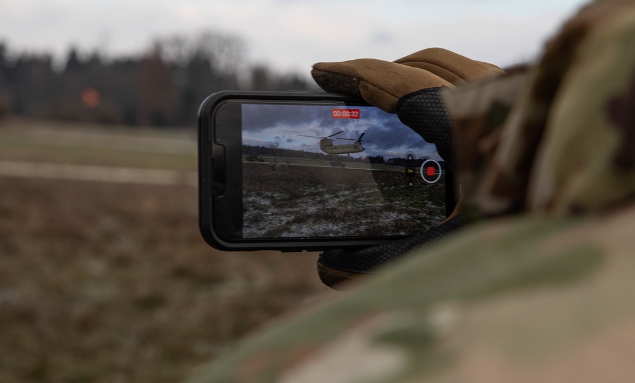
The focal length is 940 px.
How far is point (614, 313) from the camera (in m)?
0.260
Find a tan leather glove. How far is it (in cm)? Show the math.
Location: (412, 111)
Endpoints: (361, 277), (420, 51)
Size in the image = √((420 - 361)² + (277 - 51)²) = 234 px
Real size ≈ 11.5 cm
Distance from the camera = focal length · real size / size in the image = 940 · 11.5 / 234 = 46.2 cm
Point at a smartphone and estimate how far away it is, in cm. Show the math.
Location: (313, 173)
Endpoints: (200, 161), (452, 186)
Size in the image = √((452 - 200)² + (186 - 161)²) = 253 px
Real size ≈ 12.7 cm
Distance from the camera = focal length · real size / size in the image = 940 · 12.7 / 253 = 47.2 cm
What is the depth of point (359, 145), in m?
0.477
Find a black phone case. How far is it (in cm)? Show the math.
Location: (218, 165)
Endpoints: (209, 97), (299, 249)
Size in the image = √((299 - 209)² + (249 - 97)²) = 177 px
Real size ≈ 8.8 cm
Distance from the camera = focal length · real size / size in the image = 940 · 8.8 / 177 = 46.7 cm
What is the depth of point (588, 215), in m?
0.269
